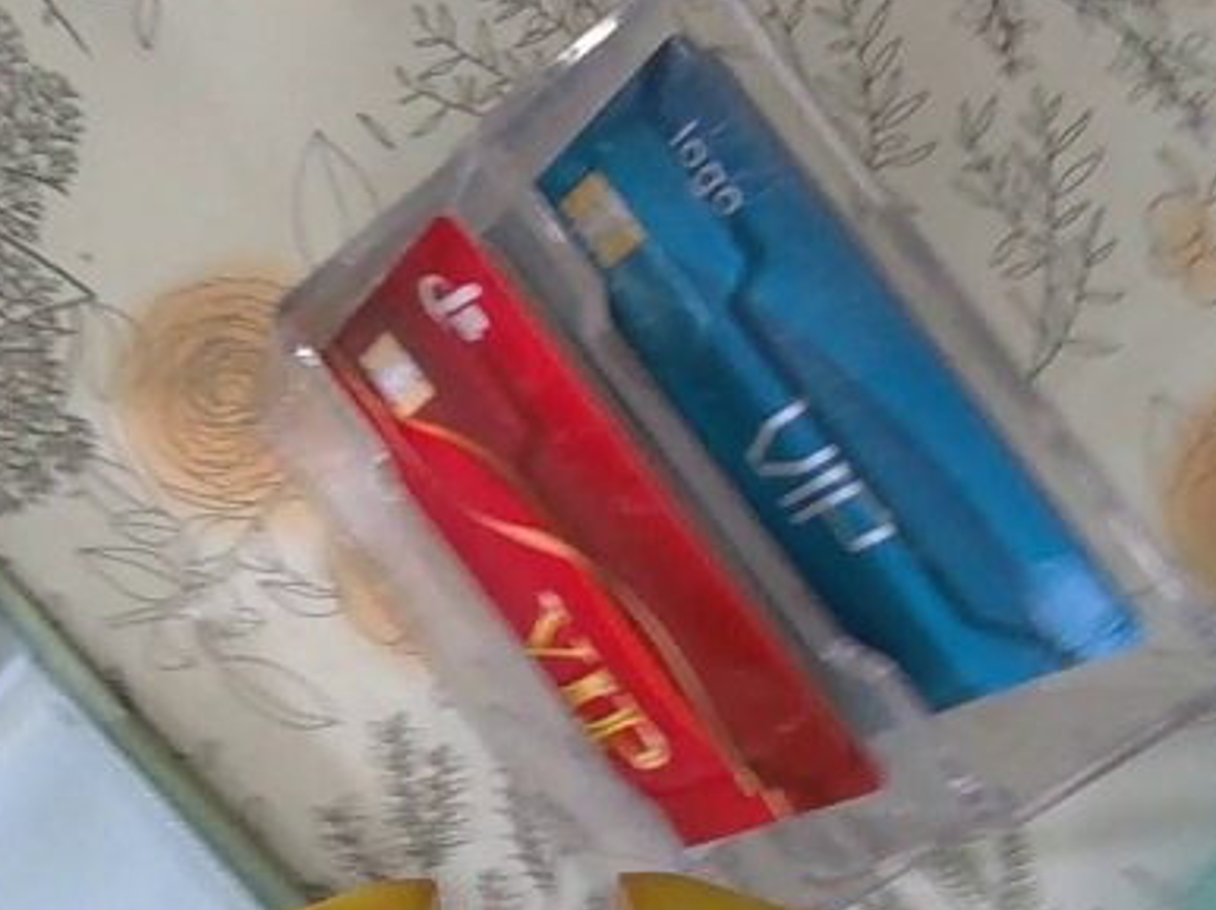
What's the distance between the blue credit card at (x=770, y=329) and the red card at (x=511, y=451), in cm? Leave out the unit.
3.8

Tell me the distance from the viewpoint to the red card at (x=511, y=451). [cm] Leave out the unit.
16.5

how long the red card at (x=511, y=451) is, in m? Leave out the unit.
0.088

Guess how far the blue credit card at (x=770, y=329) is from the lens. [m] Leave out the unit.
0.150

